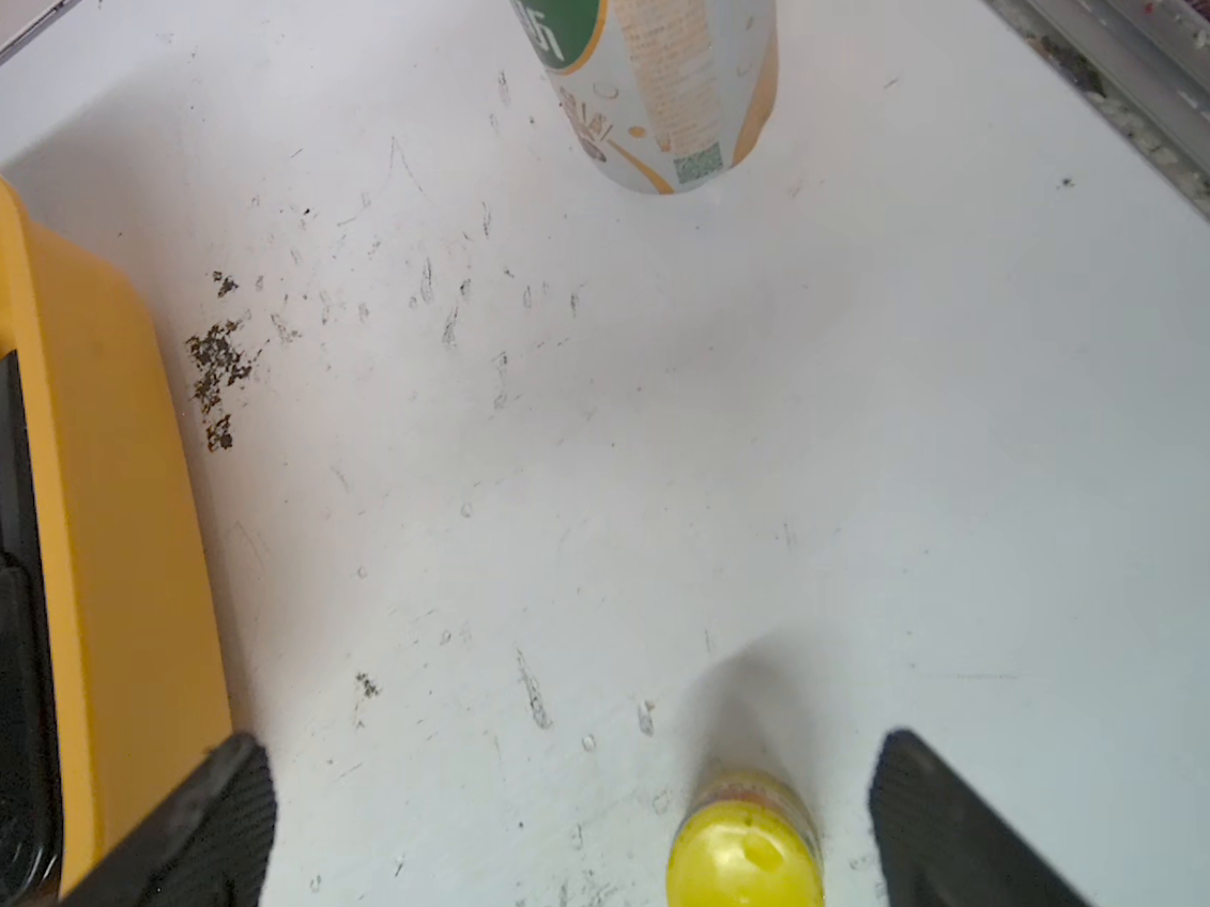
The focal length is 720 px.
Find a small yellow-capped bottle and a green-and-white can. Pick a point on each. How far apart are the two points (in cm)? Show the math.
Small yellow-capped bottle: at (744, 892), depth ≈ 15.3 cm
Green-and-white can: at (649, 4), depth ≈ 15.3 cm
Offset across the image ≈ 17.7 cm
Depth offset = 15.3 - 15.3 = 0.0 cm
Straight-line distance = √(offset across the image² + depth offset²) = √(17.7² + 0.0²) = 17.7 cm
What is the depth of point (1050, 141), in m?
0.207
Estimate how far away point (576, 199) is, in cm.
24.6
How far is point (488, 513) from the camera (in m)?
0.227
